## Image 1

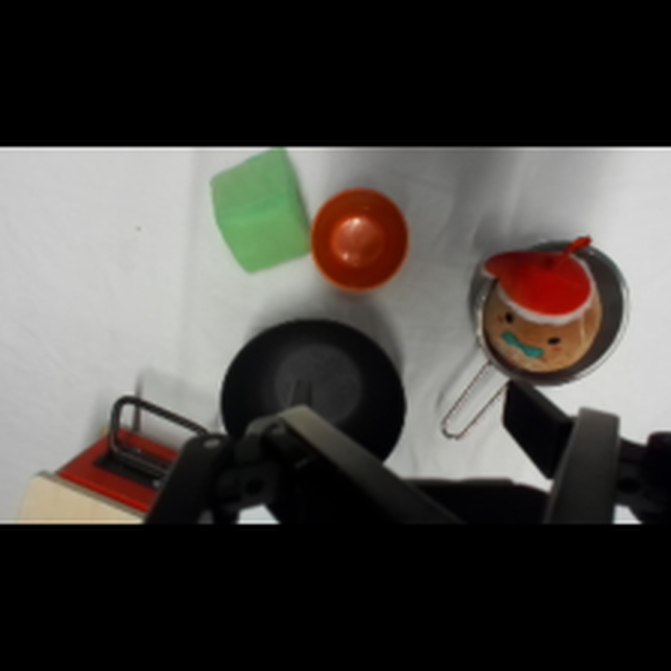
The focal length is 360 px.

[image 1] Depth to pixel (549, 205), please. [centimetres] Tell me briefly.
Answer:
About 35.1 cm.
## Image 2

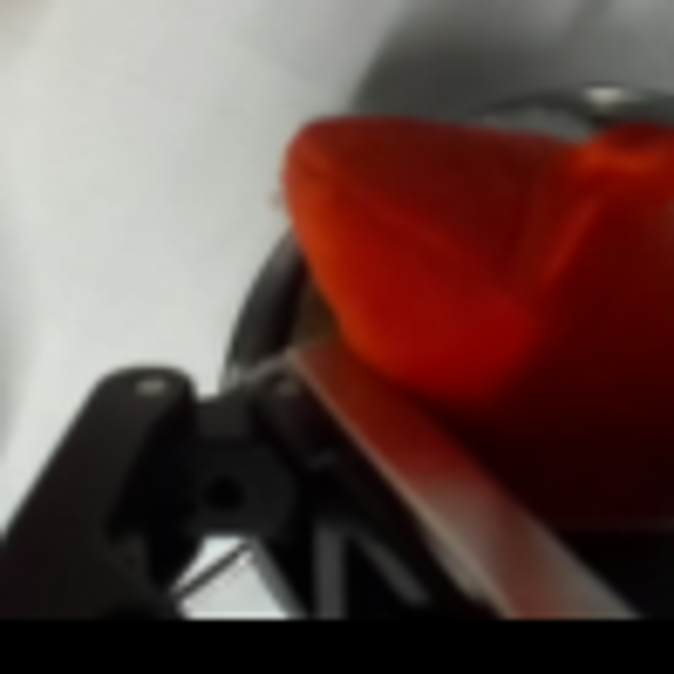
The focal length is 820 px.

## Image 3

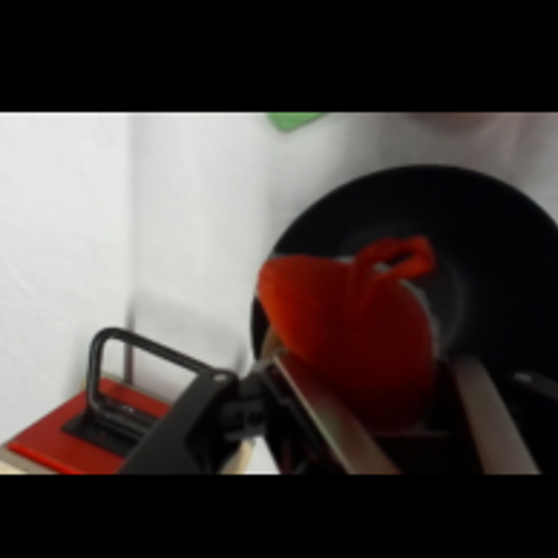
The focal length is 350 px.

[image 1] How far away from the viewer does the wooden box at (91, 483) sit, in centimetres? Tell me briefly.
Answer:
33.0 cm.
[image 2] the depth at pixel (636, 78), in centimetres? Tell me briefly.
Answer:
Approximately 17.1 cm.
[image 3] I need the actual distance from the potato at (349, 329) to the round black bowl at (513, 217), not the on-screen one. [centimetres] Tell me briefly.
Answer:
It comes to 13.1 cm.
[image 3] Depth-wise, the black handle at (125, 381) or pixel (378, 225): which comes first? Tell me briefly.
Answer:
Pixel (378, 225) is nearer the lens.
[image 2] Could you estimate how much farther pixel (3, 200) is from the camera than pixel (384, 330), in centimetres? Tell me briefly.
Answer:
Just about 8.6 cm.
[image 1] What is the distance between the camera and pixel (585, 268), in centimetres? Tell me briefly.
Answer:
I'd estimate 27.2 cm.
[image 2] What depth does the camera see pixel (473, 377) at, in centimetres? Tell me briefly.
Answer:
Around 10.7 cm.
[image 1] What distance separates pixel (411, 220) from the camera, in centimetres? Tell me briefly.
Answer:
35.9 cm or so.
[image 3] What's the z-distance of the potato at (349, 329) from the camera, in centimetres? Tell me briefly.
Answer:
Approximately 11.0 cm.
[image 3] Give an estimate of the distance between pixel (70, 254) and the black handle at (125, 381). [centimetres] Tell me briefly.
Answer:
About 11.2 cm apart.
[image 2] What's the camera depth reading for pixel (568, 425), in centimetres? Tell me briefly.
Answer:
Roughly 10.7 cm from the viewpoint.
